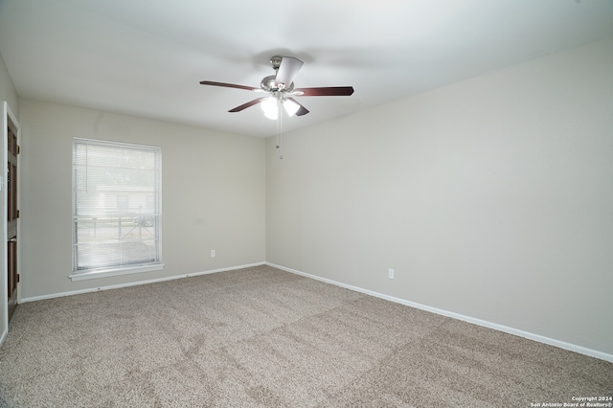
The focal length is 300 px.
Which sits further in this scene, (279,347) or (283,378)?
(279,347)

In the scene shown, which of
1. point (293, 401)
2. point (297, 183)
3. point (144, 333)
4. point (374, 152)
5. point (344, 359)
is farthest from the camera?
point (297, 183)

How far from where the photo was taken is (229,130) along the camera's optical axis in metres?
5.33

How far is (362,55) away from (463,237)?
2.07 meters

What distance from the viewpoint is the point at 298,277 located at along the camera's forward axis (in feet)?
16.3

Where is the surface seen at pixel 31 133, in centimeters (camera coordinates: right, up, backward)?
(-336, 86, -372)

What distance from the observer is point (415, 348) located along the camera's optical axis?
2.59 metres

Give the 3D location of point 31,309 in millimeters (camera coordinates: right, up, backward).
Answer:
(-3074, -1182, -3402)

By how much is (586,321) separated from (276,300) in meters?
2.99

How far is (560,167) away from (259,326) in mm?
3073

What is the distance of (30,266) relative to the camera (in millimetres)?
3721

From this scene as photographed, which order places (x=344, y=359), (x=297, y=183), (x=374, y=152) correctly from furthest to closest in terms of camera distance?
(x=297, y=183)
(x=374, y=152)
(x=344, y=359)

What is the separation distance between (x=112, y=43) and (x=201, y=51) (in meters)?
0.69

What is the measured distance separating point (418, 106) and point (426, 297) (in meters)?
2.20

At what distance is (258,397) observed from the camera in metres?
1.92

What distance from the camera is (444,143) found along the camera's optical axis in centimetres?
332

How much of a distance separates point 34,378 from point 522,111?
4409mm

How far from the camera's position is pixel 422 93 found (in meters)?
3.49

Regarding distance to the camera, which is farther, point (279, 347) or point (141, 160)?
point (141, 160)

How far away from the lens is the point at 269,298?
12.8 feet

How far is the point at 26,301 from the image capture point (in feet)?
12.0

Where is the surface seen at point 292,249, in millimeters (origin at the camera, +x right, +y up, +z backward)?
(-243, -797, -5340)

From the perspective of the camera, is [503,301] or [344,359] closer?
[344,359]
